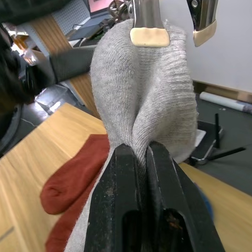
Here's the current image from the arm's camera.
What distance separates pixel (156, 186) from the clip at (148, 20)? Around 9cm
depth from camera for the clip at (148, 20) Around 11cm
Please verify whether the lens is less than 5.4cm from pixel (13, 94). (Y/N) N
